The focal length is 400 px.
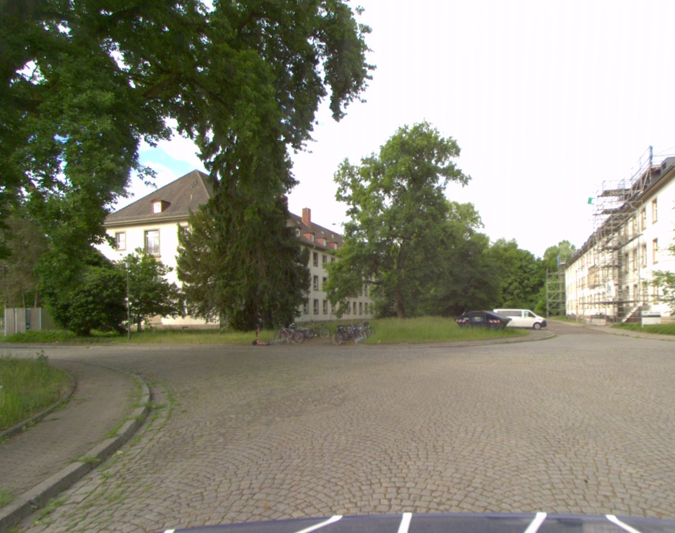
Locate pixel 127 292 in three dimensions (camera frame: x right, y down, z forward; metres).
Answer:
(-14.23, 2.04, 30.87)

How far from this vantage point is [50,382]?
1082 cm

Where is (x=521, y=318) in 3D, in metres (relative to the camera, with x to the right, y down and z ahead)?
(17.62, 4.83, 35.10)

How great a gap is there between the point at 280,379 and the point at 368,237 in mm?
36390

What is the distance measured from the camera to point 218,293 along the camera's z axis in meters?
28.5

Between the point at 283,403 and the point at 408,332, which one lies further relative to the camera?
the point at 408,332

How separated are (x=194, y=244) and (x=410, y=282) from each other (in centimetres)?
1990

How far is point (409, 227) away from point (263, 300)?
17041mm

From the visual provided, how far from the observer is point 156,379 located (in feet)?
41.2

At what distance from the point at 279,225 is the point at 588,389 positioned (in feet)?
80.9

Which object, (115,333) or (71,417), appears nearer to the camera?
(71,417)

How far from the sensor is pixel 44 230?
28.7 ft

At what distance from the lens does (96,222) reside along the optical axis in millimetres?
8548

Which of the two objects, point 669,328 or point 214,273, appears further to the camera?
point 214,273

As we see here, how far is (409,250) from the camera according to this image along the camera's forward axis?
43.9 metres

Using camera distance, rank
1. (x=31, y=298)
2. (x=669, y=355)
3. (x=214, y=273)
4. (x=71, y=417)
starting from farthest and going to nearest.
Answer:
(x=31, y=298)
(x=214, y=273)
(x=669, y=355)
(x=71, y=417)

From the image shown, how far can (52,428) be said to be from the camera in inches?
269

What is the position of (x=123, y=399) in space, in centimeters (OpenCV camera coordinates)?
(-440, 285, 906)

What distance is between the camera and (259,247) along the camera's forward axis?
96.1 feet

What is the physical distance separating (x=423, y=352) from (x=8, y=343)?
104 ft

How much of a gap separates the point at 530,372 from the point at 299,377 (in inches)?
244

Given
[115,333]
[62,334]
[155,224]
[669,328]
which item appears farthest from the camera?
[155,224]

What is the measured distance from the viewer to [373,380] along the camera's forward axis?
9852 mm
